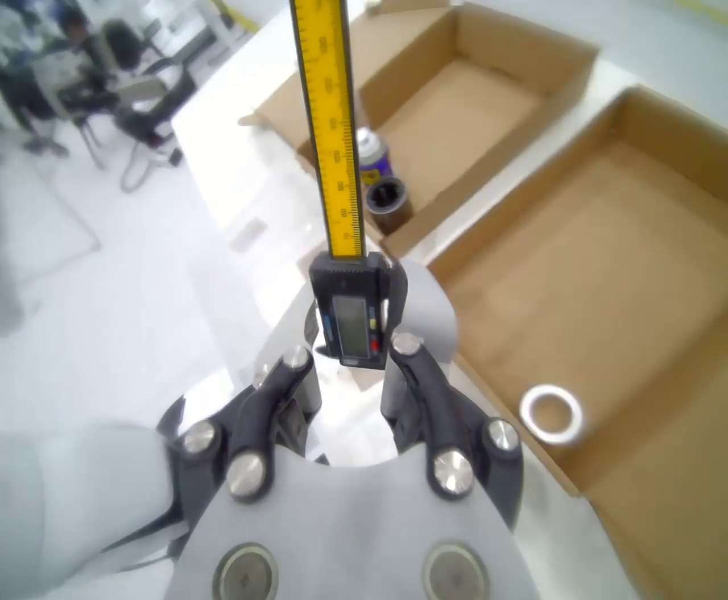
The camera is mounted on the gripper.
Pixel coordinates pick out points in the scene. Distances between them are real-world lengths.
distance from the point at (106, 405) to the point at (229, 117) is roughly 193.9 cm
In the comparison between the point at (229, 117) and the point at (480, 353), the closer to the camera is the point at (480, 353).
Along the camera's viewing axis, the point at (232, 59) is 70.1 cm out.
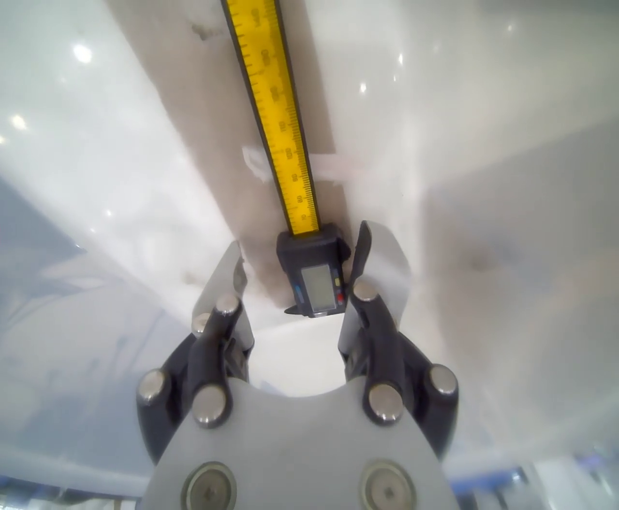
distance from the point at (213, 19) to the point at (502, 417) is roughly 38.6 cm
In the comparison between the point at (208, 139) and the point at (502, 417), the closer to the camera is the point at (208, 139).
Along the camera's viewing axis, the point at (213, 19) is 6.7 cm out.
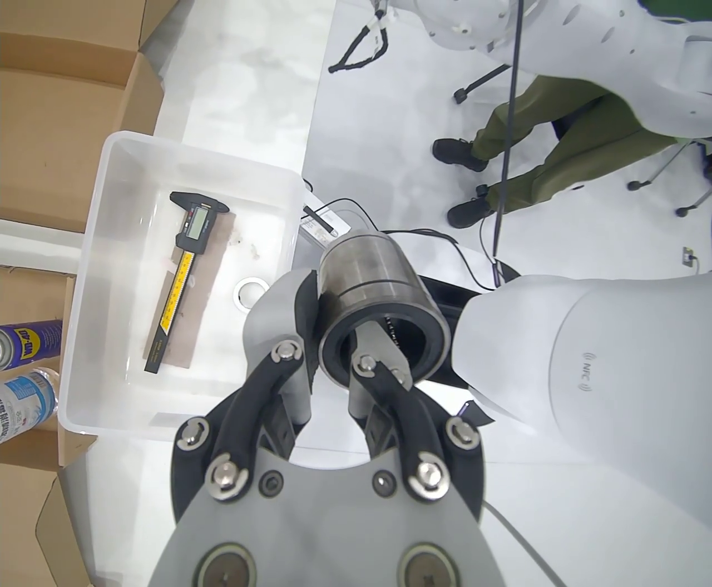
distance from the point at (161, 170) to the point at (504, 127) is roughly 111.5 cm
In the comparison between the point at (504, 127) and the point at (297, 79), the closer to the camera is the point at (297, 79).
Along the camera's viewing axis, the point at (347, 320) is 11.0 cm out.
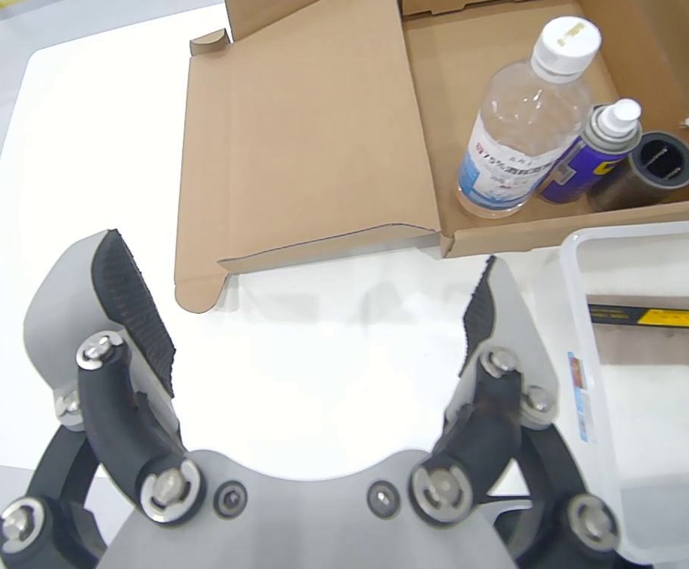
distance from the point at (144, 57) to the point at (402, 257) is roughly 45.0 cm
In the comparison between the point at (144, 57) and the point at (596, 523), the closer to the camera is the point at (596, 523).
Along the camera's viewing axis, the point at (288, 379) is 34.9 cm out.
